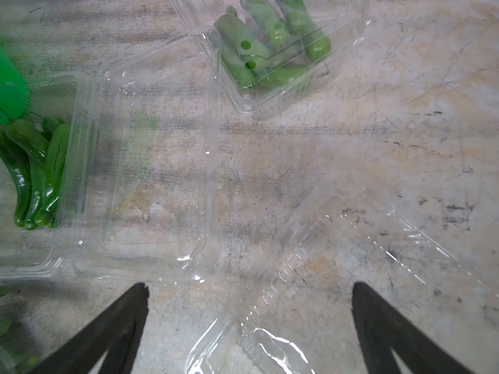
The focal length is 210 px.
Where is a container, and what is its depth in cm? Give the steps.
Position in the image: (144, 225)
Opposite edges: (145, 281), (147, 50)
Size in pixels = sqrt((147 - 145)**2 + (281 - 50)**2) = 231 px
Actual size ~ 25.6 cm
Depth = focal length * actual size / size in pixels = 210 * 25.6 / 231 = 23.3 cm
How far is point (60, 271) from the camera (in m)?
0.22
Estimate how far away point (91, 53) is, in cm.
28.2
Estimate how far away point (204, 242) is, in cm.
20.5
